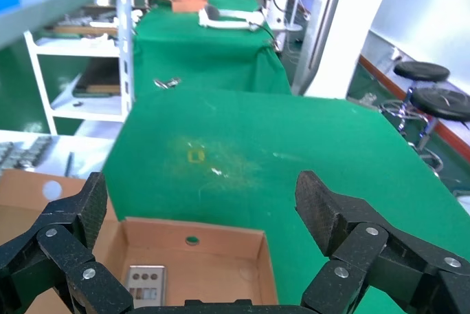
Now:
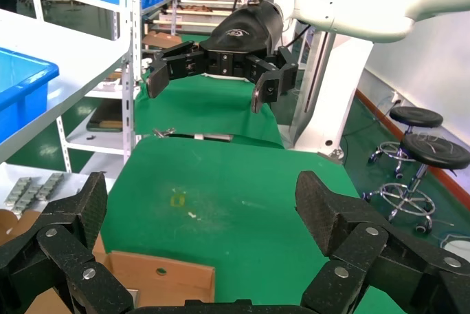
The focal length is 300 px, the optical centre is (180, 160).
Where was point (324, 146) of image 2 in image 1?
hidden
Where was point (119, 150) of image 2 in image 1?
[114, 115]
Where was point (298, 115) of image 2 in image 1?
[301, 73]
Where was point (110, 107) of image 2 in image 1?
[97, 71]
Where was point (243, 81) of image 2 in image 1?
[248, 30]
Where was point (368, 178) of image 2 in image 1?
hidden
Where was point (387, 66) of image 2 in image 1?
[386, 21]
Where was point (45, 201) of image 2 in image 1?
[32, 168]
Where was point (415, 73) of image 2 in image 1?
[417, 26]
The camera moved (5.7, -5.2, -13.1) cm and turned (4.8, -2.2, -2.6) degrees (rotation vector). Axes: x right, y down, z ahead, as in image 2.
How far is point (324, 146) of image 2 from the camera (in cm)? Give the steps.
In image 1: hidden, so can't triangulate
Estimated depth ≈ 195.3 cm
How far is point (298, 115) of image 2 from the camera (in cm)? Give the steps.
In image 1: (301, 73)
Lens distortion: small
Corrected for the turn = (301, 73) rotated by (-4.8, 2.2, 2.6) degrees = (315, 104)
Parallax in x = 315 - 298 = 17 px
Pixels from centre = 315 - 180 = 135 px
Depth = (focal length × move right - pixels from centre × move ahead) / parallax = (300 × 5.7 - 135 × (-13.1)) / 17 = (1710 - (-1768.5)) / 17 = 3478.5 / 17 = 204.6 cm
